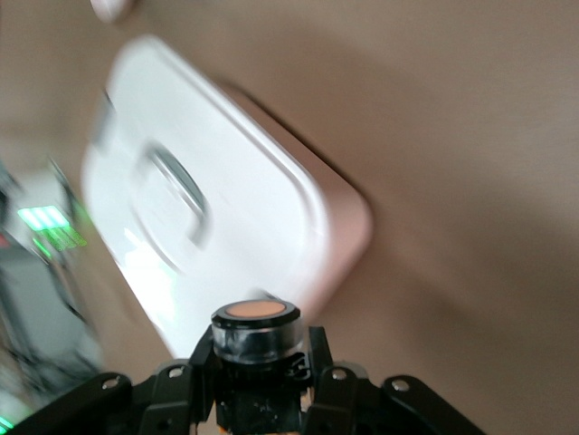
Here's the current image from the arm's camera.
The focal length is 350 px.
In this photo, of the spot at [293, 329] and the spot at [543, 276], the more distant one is the spot at [543, 276].
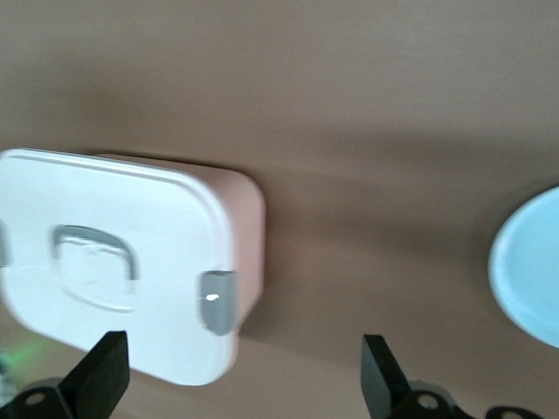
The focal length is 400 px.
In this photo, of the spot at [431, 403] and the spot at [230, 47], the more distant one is the spot at [230, 47].
